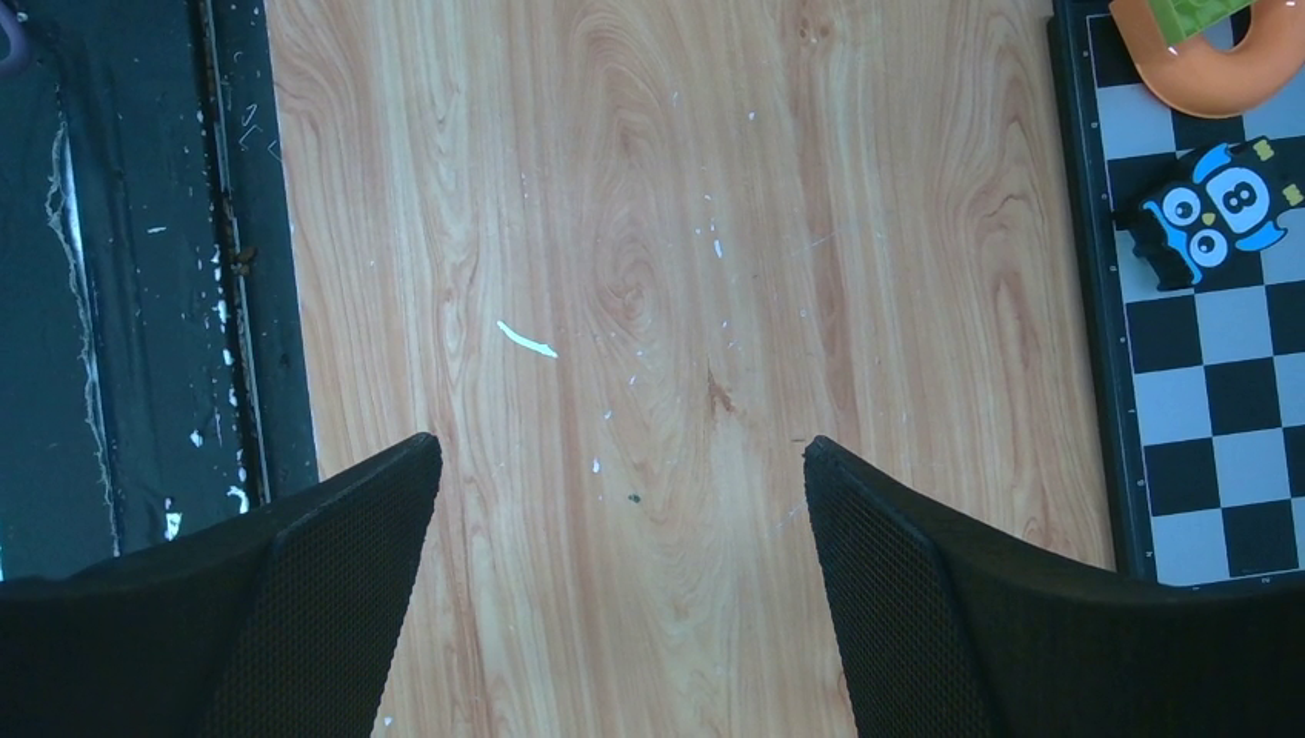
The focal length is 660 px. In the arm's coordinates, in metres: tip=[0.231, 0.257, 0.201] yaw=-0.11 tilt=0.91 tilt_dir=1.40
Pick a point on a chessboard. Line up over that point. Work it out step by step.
Chessboard: at (1198, 349)
Going straight down, the gripper lands at: (608, 418)
Error right in the image ≈ 0.290 m
Error up in the image ≈ 0.034 m
Image right, in the arm's axes = (cos(yaw), sin(yaw)) = (cos(-0.11), sin(-0.11)) = (0.994, -0.110)
Image up, in the arm's axes = (-sin(yaw), cos(yaw)) = (0.110, 0.994)
Move = error right × image right + error up × image up = 0.290 × (0.994, -0.110) + 0.034 × (0.110, 0.994) = (0.292, 0.002) m
Goal = tip + move = (0.231, 0.257) + (0.292, 0.002) = (0.523, 0.259) m
Length of the move = √(0.292² + 0.002²) = 0.292 m
Lined up before the move (within 0.02 m)? 0.292 ≥ 0.02, so no
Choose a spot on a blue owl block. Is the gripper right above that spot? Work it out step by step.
Blue owl block: at (1202, 219)
Going straight down, the gripper lands at: (608, 418)
Error right in the image ≈ 0.275 m
Error up in the image ≈ 0.094 m
Image right, in the arm's axes = (cos(yaw), sin(yaw)) = (cos(-0.11), sin(-0.11)) = (0.994, -0.110)
Image up, in the arm's axes = (-sin(yaw), cos(yaw)) = (0.110, 0.994)
Move = error right × image right + error up × image up = 0.275 × (0.994, -0.110) + 0.094 × (0.110, 0.994) = (0.284, 0.063) m
Goal = tip + move = (0.231, 0.257) + (0.284, 0.063) = (0.515, 0.320) m
Length of the move = √(0.284² + 0.063²) = 0.291 m
Lined up (within 0.02 m)? 0.291 ≥ 0.02, so no
